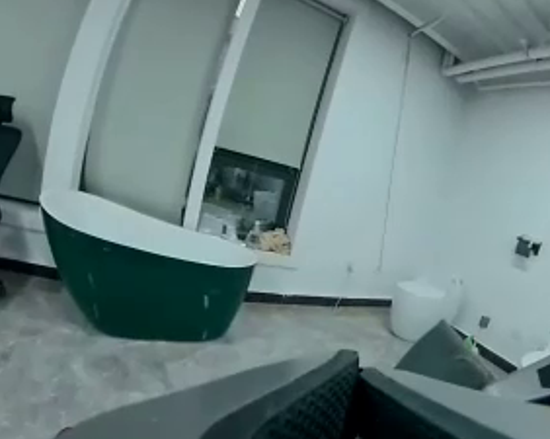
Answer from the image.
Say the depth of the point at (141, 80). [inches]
80.7 in

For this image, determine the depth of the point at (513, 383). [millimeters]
156 mm

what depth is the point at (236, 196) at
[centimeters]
247.6 cm

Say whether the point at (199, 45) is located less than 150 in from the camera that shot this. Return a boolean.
true

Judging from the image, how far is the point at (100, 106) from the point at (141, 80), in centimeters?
34.2 cm

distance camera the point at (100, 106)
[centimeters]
202.3 cm

